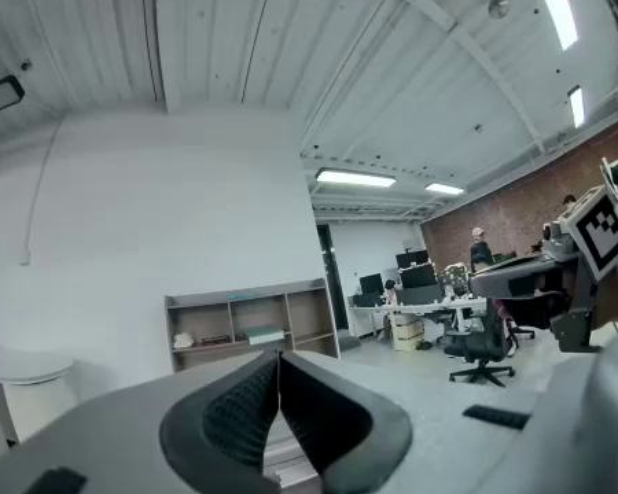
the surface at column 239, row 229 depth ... 1192 mm
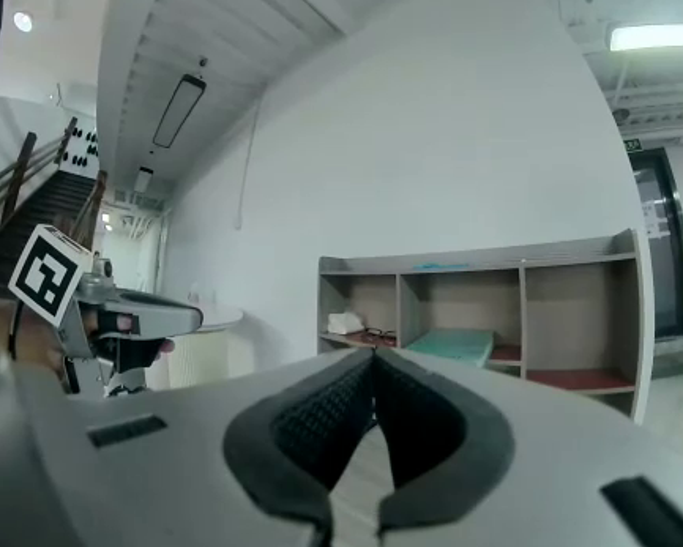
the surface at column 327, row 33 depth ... 1116 mm
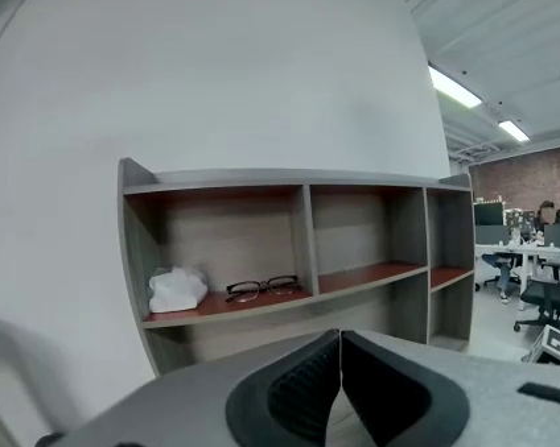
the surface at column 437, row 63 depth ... 1396 mm
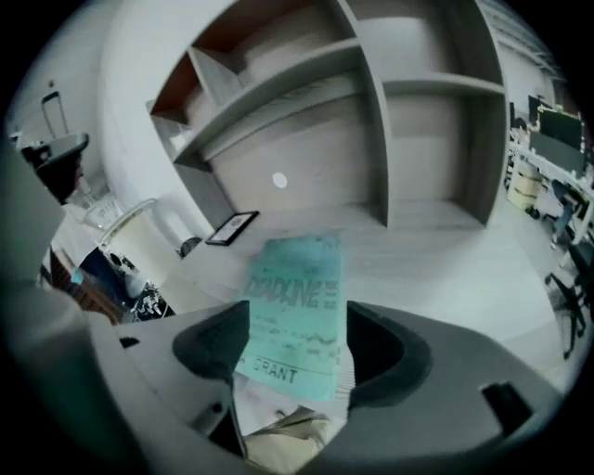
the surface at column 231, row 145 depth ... 402 mm
